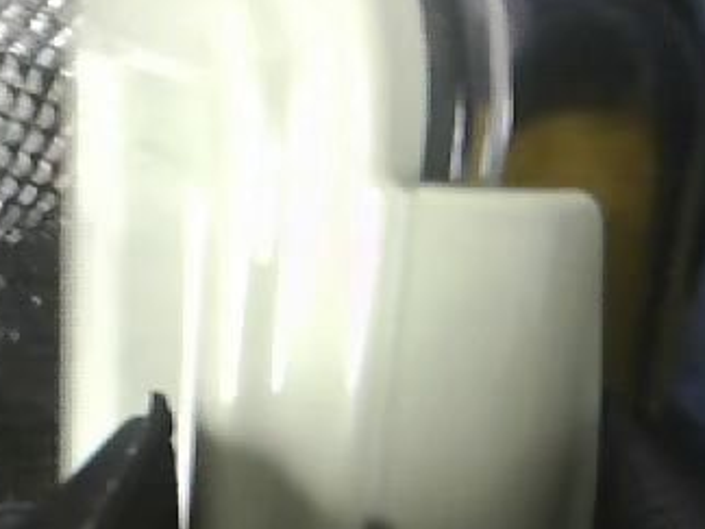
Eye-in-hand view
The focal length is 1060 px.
The distance between the lens and the box seen at (323, 316) is 10.1 cm.
Taking depth into account, point (149, 18) and the box seen at (323, 316) are 4.5 cm apart.
The distance between the camera and point (186, 482) comes out to 11.7 cm.
